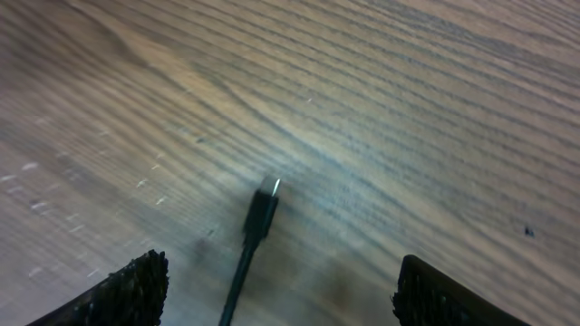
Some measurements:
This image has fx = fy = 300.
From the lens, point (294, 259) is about 13.7 cm away.
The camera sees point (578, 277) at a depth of 14.2 cm.
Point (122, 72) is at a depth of 15.0 cm.
